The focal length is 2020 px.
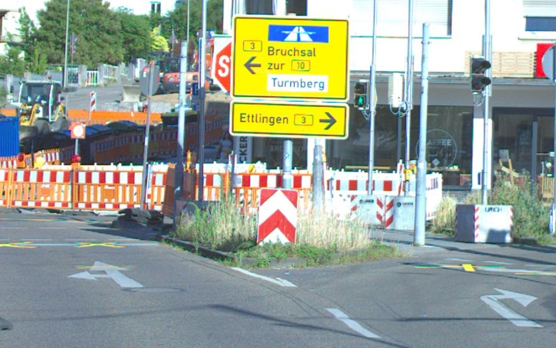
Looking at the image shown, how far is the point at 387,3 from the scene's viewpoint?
163 ft

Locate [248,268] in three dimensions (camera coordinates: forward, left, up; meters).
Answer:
(25.62, 0.38, -1.19)

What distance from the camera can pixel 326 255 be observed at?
2650 cm

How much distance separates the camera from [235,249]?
27.1 m

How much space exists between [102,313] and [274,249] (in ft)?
25.3

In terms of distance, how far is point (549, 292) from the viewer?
72.9 ft

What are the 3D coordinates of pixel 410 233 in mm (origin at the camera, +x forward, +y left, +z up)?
(35372, -2330, -1028)

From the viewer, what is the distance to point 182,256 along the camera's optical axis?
2813cm

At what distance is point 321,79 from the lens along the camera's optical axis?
29148mm

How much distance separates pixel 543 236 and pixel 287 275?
9034 mm

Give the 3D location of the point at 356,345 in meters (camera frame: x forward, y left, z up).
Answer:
(15.94, -0.62, -1.35)

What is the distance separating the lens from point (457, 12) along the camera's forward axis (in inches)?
1939

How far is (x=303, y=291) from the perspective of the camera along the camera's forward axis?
850 inches

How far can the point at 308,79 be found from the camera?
29147 mm
